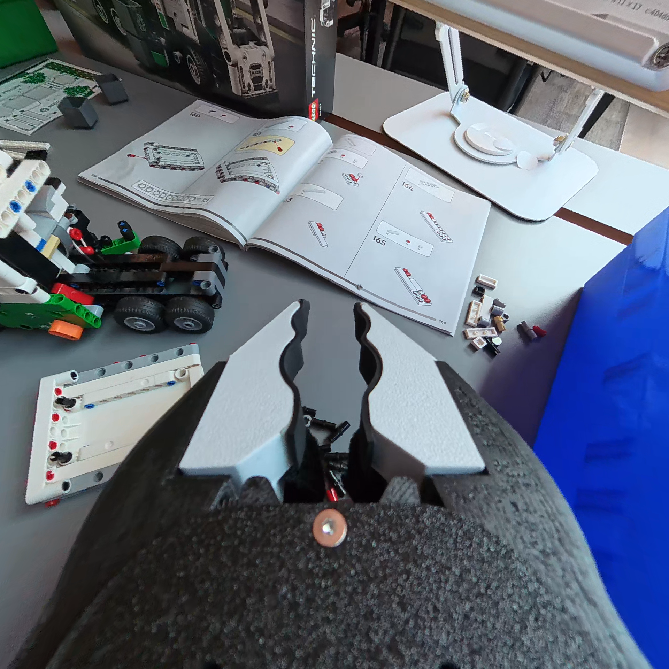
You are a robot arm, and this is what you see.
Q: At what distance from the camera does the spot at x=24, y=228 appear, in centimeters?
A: 14.6 cm
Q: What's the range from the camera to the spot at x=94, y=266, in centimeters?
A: 19.5 cm
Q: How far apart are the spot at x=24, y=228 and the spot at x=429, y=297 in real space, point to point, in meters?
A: 0.257 m
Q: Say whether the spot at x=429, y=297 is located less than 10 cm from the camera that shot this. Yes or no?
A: no
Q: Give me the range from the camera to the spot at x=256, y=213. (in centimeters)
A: 24.9 cm
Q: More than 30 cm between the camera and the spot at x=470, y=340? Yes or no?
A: no
